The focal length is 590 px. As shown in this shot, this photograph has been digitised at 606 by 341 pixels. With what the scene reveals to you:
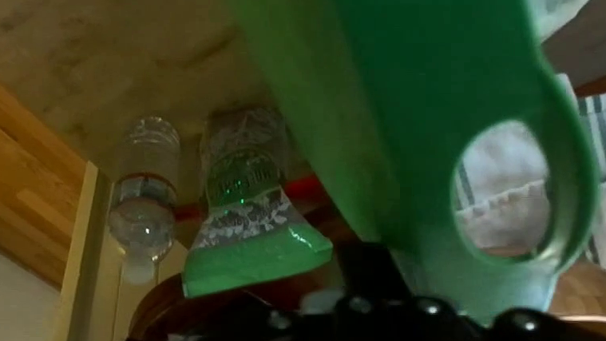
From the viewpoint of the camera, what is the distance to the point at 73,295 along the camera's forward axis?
0.928m

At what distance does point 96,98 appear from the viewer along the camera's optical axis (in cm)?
59.6

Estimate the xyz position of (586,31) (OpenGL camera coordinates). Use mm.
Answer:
(282, 138, -631)

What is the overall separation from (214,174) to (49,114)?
19.8 cm

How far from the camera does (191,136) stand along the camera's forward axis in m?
0.645

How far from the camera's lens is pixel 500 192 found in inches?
20.51

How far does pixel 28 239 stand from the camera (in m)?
1.970

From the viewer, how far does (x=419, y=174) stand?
0.144 meters

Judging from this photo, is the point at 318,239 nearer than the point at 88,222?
Yes

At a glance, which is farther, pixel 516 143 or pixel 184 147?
pixel 184 147

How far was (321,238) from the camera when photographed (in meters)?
0.514

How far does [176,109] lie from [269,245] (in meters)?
0.206

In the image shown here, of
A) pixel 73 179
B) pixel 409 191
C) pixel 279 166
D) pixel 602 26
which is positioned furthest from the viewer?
pixel 73 179

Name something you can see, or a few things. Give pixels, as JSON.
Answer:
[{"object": "green lid", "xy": [431, 87]}]

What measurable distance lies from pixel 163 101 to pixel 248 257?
21.2cm

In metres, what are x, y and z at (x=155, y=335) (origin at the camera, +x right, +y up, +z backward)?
(-0.158, -0.176, -0.604)

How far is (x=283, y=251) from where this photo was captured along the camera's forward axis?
49.7 cm

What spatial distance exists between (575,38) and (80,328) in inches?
30.89
